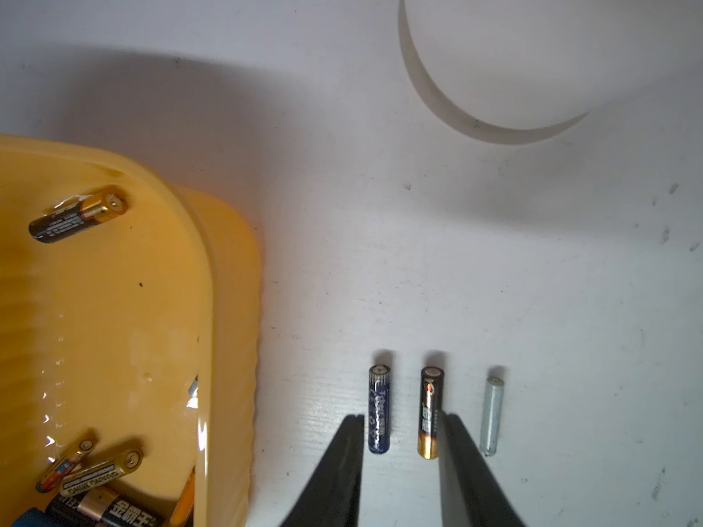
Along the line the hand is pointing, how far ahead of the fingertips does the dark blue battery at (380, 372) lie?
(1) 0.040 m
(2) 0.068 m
2
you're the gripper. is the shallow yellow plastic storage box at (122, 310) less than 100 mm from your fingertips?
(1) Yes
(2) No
2
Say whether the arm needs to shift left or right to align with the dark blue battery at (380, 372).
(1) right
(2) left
2
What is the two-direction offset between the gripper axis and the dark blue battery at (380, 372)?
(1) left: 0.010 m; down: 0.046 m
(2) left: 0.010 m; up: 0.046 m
1
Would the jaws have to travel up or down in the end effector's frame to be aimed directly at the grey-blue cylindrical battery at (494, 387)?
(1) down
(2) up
1
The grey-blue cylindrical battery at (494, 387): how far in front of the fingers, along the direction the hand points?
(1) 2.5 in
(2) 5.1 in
1
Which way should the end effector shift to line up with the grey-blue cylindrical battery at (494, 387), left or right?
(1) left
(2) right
2
